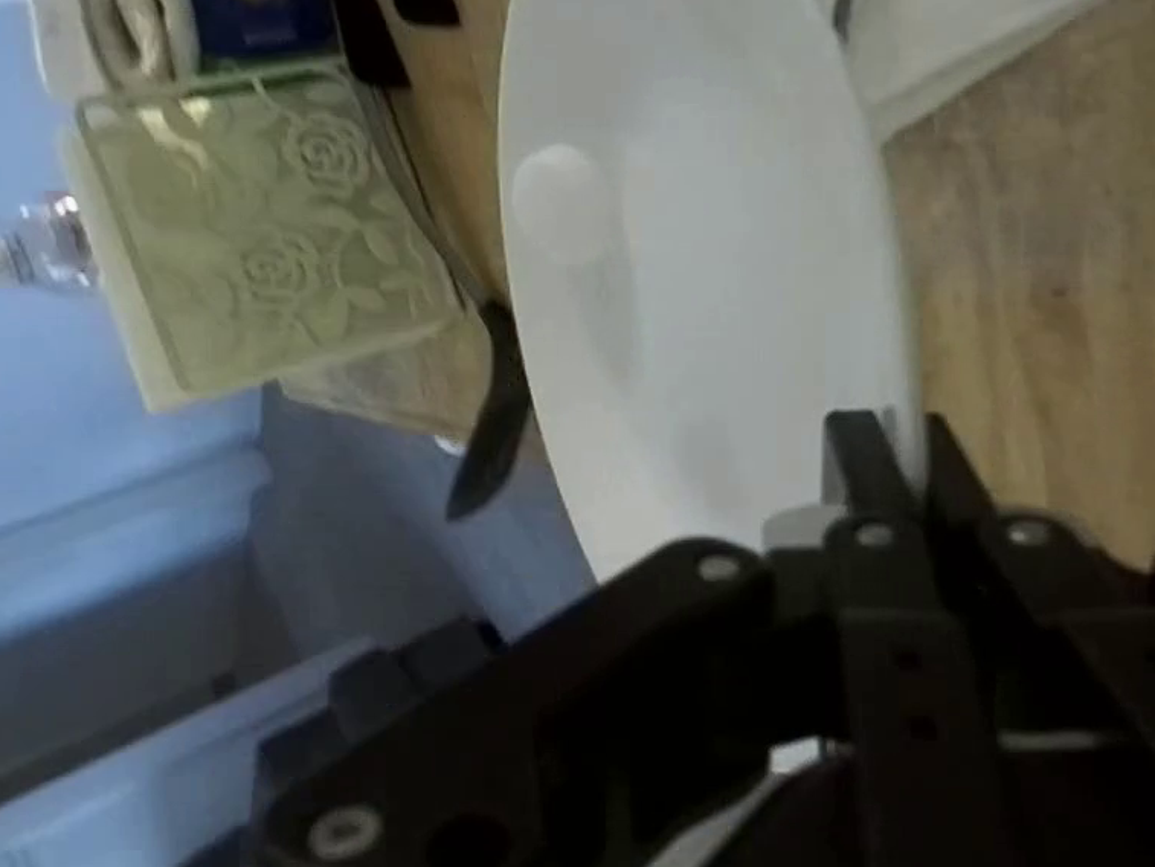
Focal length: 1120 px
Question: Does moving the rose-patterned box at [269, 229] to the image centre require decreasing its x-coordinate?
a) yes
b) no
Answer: b

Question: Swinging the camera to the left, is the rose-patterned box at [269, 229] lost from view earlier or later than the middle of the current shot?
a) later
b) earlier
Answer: a

